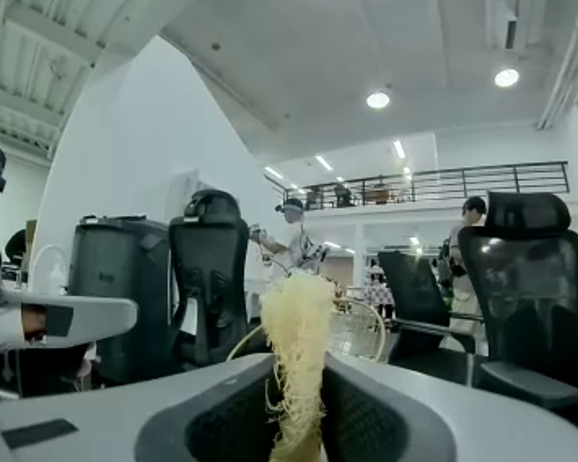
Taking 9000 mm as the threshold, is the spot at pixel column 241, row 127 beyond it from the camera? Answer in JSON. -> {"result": false}
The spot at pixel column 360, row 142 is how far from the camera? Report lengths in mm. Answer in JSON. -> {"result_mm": 4558}
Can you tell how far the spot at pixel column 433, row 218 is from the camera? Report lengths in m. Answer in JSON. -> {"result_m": 3.759}
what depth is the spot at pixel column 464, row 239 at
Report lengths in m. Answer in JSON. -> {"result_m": 0.648}
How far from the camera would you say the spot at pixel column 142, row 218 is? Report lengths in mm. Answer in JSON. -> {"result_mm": 1294}
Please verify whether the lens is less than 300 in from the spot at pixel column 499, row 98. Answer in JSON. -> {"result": true}
